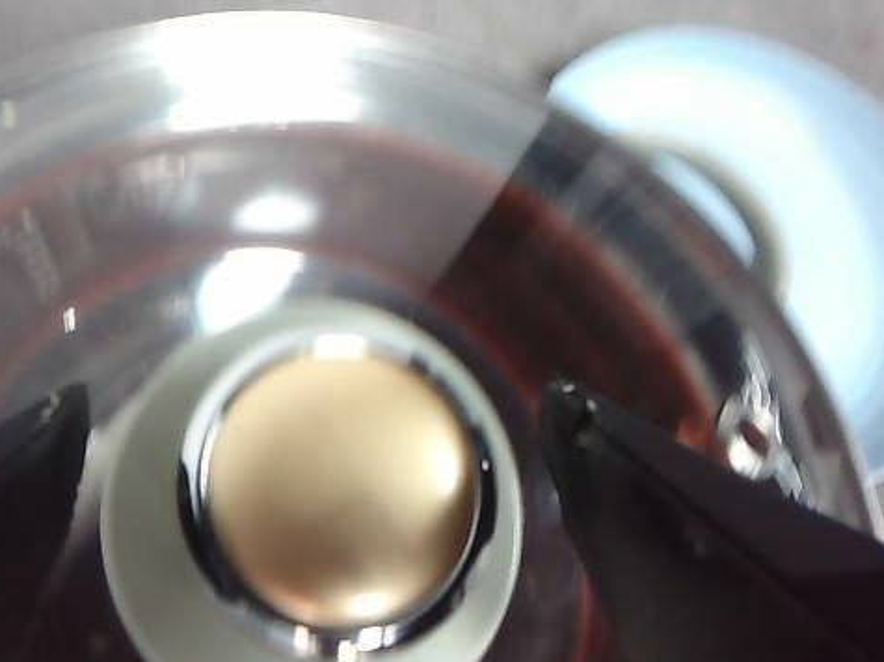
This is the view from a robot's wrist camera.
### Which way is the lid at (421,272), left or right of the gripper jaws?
right

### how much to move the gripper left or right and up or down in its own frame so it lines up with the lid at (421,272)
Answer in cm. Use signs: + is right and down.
[3.0, 2.7]

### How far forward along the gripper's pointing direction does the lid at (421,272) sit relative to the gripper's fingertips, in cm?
12.7

